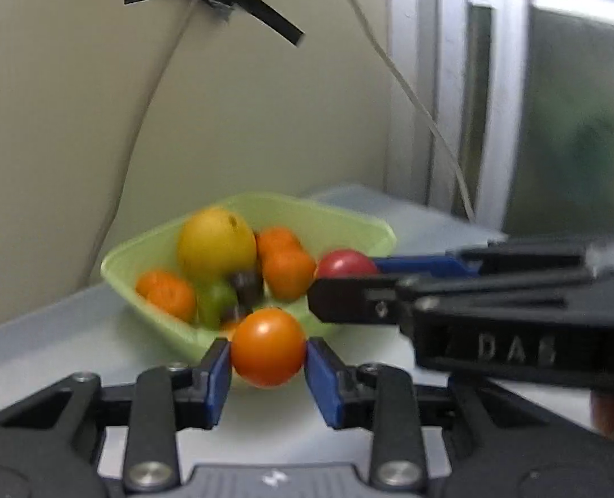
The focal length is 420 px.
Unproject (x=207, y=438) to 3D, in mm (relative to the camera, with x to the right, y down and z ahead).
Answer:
(-54, 105, 212)

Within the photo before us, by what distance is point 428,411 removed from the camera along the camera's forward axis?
0.096 m

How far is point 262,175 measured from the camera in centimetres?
45.6

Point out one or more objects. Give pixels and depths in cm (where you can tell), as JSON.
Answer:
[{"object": "cable", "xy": [405, 84]}, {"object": "green bowl", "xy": [156, 314], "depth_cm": 22.7}, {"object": "big yellow fruit", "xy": [215, 243], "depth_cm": 30.9}, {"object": "small orange fruit", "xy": [267, 346], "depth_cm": 13.6}]

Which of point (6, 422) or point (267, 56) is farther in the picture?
point (267, 56)

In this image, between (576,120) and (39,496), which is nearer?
(39,496)

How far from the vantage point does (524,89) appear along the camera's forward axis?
40.2cm

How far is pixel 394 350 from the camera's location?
0.269 m

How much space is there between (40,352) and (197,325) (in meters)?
0.131

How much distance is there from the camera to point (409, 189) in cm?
58.2

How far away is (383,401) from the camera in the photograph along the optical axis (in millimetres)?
90

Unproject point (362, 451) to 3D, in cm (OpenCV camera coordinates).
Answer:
(3.1, 10.7, 20.4)

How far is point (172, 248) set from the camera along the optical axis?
1.114 ft

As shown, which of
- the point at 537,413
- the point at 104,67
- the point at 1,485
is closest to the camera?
the point at 1,485

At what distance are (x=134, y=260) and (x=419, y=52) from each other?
0.419 metres

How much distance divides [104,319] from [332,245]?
199 millimetres

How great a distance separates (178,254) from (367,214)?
0.706ft

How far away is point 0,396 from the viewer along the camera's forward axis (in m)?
0.227
